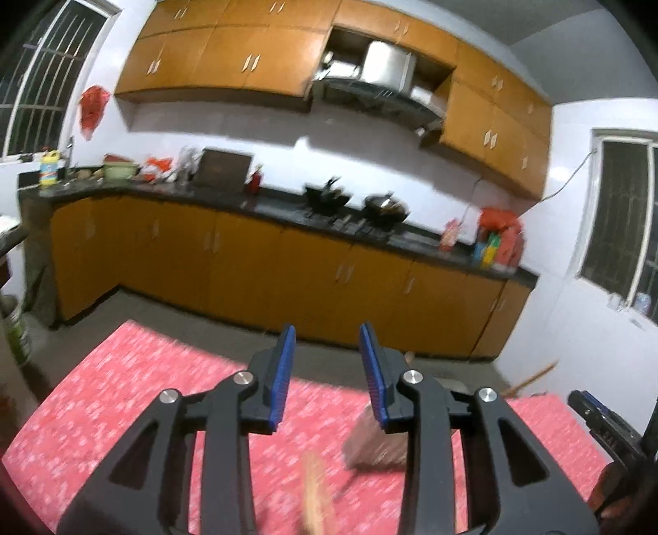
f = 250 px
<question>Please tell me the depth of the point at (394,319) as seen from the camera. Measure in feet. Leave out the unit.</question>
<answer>5.0</answer>
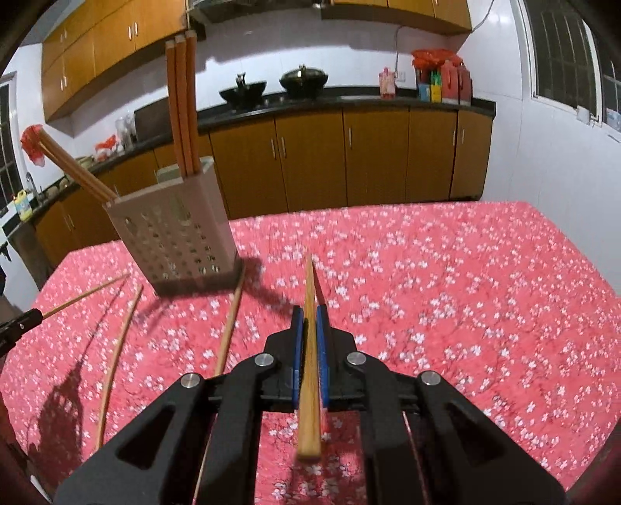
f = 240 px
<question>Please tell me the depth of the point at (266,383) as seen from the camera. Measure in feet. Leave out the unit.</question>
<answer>0.2</answer>
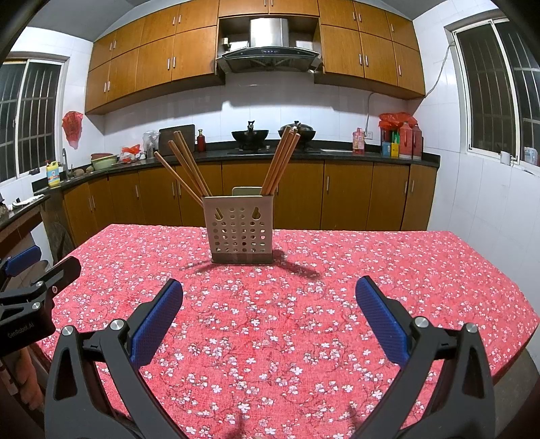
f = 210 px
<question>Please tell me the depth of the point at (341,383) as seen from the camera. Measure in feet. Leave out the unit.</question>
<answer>0.6</answer>
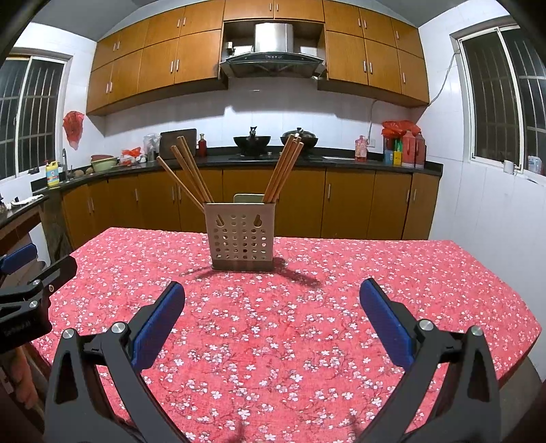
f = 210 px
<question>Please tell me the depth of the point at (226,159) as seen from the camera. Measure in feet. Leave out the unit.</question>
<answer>5.1</answer>
